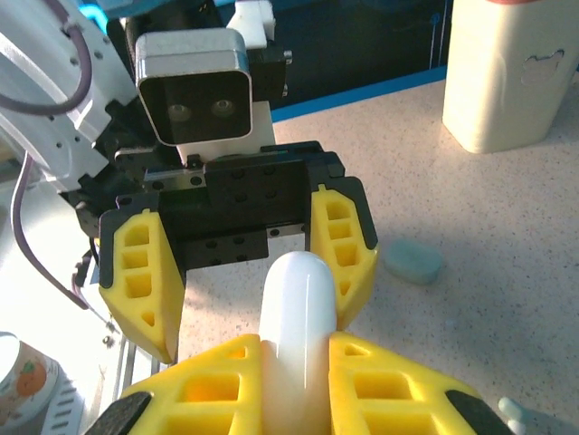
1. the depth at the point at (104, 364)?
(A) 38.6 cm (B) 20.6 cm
A
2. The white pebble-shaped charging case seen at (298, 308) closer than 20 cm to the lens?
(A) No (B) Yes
B
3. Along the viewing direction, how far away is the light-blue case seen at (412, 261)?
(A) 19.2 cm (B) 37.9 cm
B
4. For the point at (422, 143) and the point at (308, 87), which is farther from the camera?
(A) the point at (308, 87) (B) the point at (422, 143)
A
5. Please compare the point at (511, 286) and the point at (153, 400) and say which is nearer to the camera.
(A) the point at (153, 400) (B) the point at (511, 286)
A
